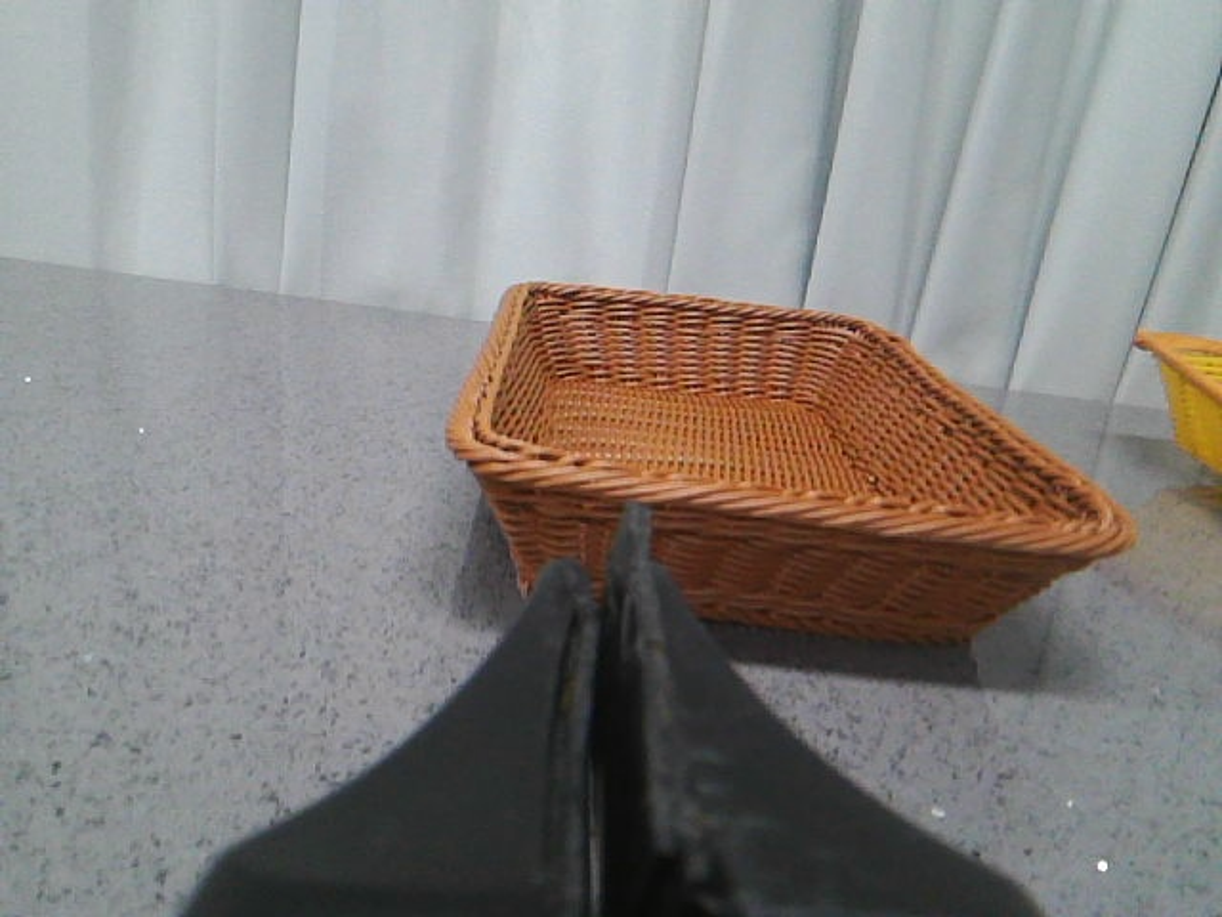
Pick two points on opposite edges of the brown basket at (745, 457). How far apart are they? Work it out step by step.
True span ~ 23.9 cm
Opposite edges: (449, 427), (1122, 508)
Apparent span = sqrt((1122 - 449)**2 + (508 - 427)**2) = 678 px
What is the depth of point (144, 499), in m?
0.39
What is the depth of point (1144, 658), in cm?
37.2
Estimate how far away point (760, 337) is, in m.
0.62
